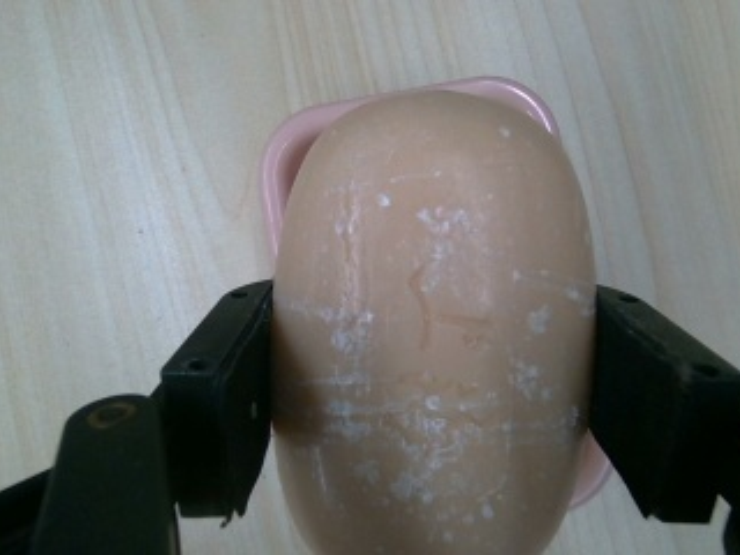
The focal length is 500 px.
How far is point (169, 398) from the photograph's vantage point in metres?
0.07

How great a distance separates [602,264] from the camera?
6.74 inches

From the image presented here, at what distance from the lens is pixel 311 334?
7.3 cm

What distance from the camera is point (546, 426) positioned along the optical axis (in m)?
0.07

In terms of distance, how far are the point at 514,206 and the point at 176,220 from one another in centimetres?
13.5

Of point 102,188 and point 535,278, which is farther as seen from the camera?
point 102,188

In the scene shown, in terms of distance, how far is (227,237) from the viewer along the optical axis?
0.17 m

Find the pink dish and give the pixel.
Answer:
[285,174]

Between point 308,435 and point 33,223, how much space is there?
151 millimetres

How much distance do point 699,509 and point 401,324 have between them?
49 mm

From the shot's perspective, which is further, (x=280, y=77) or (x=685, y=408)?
(x=280, y=77)

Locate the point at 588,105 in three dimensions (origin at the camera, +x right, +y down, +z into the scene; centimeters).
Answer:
(7.6, -6.0, 17.2)

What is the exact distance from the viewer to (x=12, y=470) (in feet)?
0.56

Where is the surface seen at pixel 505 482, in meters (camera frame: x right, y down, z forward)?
(0.019, 0.029, 0.071)

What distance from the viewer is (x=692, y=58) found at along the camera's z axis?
0.563 ft

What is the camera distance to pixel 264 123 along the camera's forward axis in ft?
0.57

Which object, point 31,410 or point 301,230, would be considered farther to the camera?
point 31,410

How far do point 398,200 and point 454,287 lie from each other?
1.4cm
